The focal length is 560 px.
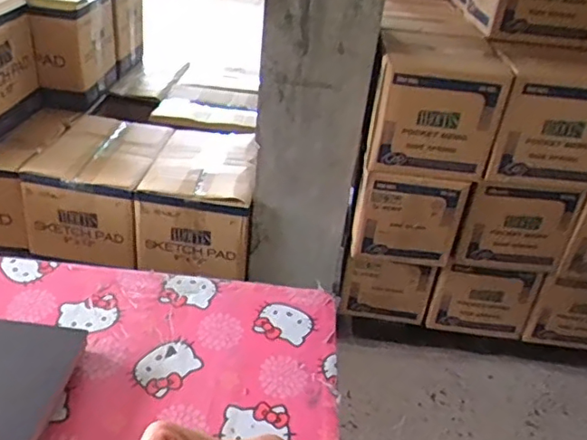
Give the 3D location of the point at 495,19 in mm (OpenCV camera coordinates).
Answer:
(526, -521, 1464)

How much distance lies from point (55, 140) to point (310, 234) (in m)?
0.870

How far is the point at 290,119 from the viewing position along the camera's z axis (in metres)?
1.460

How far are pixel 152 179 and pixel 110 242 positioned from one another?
0.797 feet

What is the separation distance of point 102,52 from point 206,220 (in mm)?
879

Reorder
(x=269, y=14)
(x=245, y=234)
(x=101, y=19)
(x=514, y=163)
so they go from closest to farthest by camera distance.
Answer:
(x=269, y=14) < (x=514, y=163) < (x=245, y=234) < (x=101, y=19)

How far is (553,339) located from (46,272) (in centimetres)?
165.8

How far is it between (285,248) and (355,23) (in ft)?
2.254

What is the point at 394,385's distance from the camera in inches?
70.63

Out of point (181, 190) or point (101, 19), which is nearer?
point (181, 190)

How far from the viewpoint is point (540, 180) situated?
1.543m

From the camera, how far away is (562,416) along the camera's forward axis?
5.909ft

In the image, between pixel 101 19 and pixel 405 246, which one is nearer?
pixel 405 246

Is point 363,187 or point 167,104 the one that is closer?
point 363,187

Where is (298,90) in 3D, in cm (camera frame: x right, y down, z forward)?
(1.3, -33.2, 143.8)

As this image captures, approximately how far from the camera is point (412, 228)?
1.582 meters

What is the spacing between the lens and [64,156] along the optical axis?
5.744 feet

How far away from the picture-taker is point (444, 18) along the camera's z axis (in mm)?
1845

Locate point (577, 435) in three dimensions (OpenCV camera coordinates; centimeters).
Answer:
(88.4, 66.9, 175.4)

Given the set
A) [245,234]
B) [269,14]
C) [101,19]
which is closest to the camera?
[269,14]

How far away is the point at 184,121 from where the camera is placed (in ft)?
6.814

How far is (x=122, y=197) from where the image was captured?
1.630m

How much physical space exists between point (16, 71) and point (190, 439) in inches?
72.99
